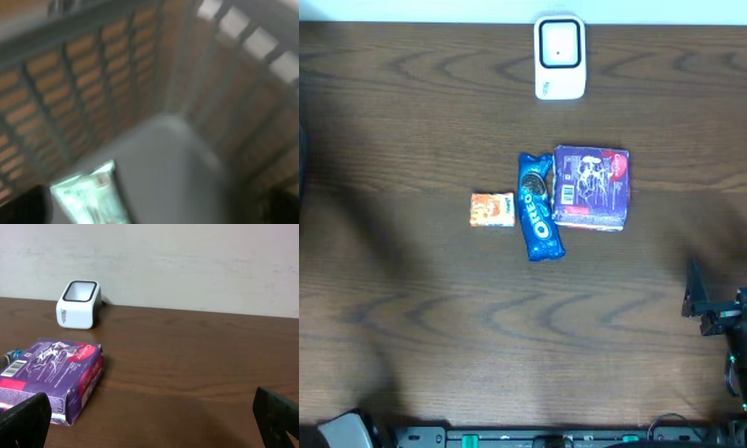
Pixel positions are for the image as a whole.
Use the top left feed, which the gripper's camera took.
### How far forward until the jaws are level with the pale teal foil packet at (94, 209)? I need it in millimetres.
around 186 millimeters

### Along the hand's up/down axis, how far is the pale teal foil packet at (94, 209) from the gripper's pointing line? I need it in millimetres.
207 millimeters down

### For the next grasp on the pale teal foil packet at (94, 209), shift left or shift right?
left

